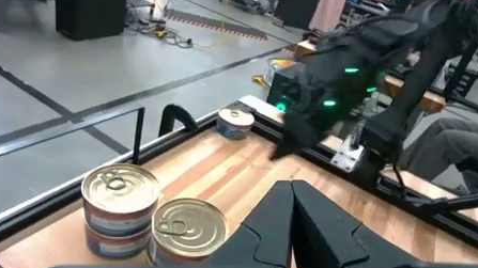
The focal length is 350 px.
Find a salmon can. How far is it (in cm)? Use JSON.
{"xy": [121, 192], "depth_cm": 41.0}
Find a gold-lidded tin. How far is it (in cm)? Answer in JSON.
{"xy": [189, 229], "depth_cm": 38.7}
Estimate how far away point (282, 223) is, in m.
0.074
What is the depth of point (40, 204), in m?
0.499
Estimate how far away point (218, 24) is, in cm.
523.9
